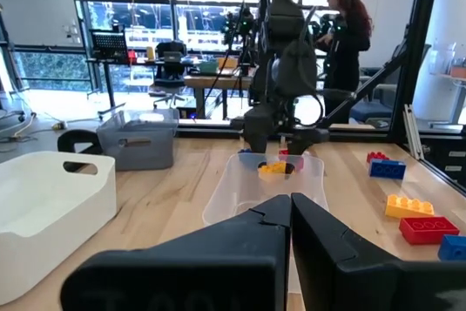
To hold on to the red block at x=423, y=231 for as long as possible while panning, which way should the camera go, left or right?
Right
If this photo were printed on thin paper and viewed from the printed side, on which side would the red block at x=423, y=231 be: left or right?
Right
